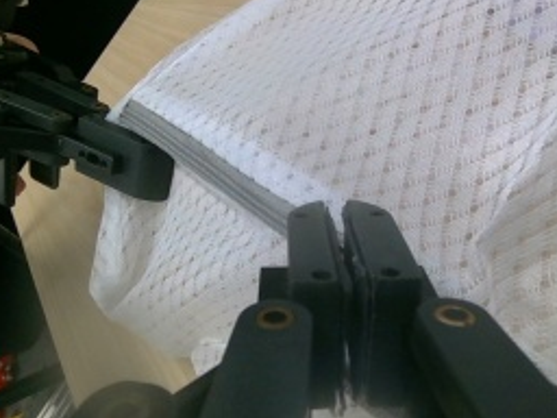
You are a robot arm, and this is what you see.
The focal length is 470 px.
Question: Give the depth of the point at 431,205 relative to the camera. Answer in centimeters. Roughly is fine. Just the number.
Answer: 14

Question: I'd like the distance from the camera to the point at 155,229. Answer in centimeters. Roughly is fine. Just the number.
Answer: 19

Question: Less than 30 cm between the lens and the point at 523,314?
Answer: Yes.

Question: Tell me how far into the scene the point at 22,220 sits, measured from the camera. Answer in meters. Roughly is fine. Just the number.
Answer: 0.39

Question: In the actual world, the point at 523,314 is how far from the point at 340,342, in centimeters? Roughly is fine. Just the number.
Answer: 7

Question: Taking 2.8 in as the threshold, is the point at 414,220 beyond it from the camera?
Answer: Yes.

